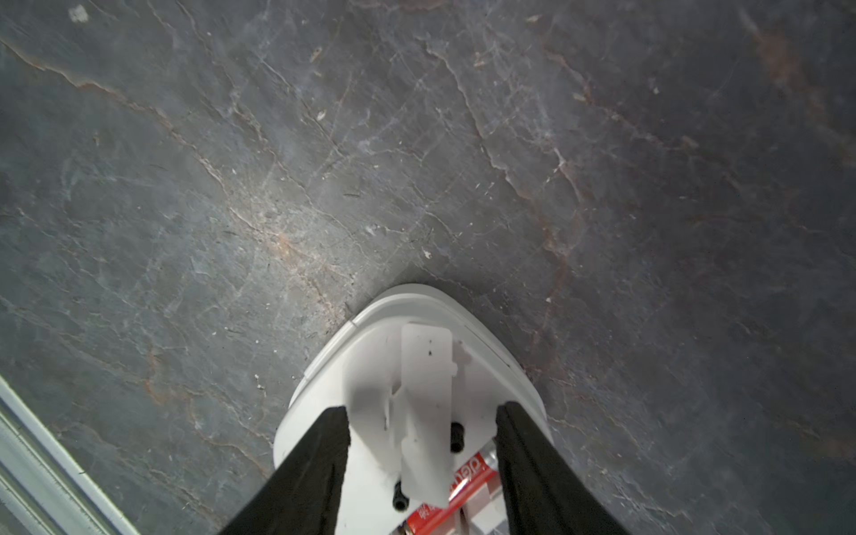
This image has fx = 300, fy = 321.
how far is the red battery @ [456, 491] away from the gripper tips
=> 0.04 m
